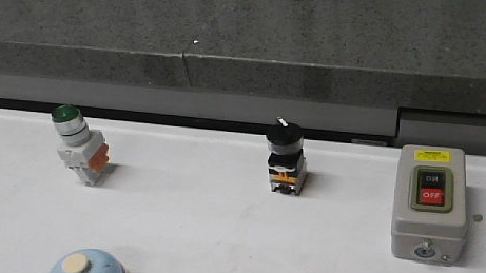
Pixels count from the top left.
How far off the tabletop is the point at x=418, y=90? Its height is 0.077 meters.
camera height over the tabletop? It's 0.351 meters up.
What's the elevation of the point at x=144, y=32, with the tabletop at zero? Its height is 0.096 meters.
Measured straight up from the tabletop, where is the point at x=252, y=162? It's 0.000 meters up.
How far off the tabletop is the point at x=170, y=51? It's 0.096 meters up.
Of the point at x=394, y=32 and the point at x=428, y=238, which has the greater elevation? The point at x=394, y=32 is higher.
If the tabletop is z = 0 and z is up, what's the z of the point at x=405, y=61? Its height is 0.095 meters.
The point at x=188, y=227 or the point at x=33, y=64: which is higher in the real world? The point at x=33, y=64 is higher.
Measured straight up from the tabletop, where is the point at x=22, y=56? It's 0.079 meters up.
